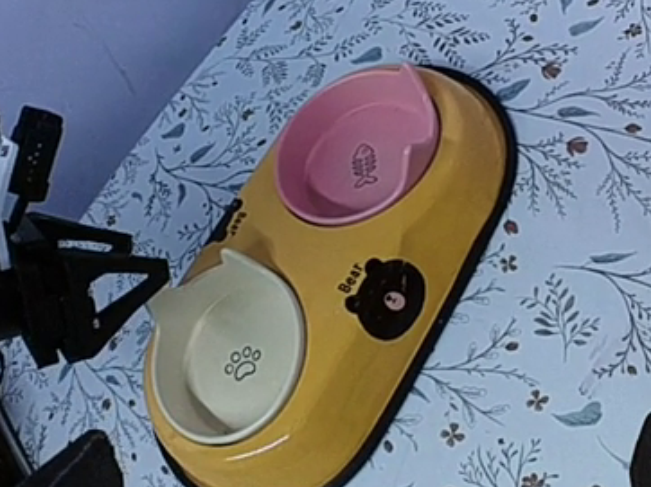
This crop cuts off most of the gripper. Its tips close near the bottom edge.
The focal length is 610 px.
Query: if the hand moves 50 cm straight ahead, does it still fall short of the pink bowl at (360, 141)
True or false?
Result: false
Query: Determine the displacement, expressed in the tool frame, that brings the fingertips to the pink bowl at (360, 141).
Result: 0.9 cm left / 10.3 cm down / 36.7 cm forward
